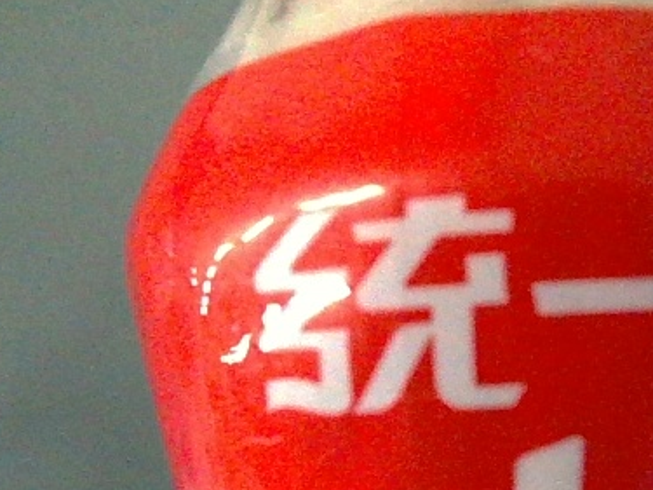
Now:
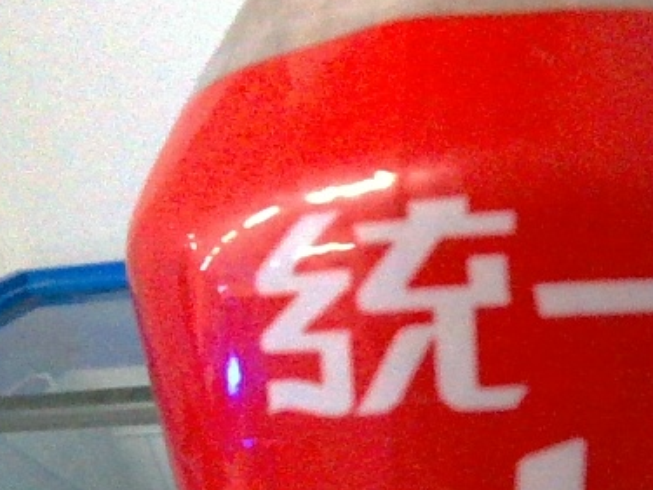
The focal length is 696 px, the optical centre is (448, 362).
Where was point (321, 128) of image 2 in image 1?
moved
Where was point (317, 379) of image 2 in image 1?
moved
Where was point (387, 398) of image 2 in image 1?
moved
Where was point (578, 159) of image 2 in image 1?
moved
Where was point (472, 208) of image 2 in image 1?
moved
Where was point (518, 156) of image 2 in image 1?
moved
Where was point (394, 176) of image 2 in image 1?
moved
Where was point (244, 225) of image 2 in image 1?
moved
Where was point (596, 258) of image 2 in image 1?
moved
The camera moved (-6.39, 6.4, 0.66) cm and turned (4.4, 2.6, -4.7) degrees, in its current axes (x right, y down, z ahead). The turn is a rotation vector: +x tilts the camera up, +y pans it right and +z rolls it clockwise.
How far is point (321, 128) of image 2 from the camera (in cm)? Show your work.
In image 1: it moved, so can't triangulate
Estimated depth ≈ 5.9 cm
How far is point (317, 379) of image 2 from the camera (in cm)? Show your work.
In image 1: it moved, so can't triangulate
Estimated depth ≈ 5.8 cm
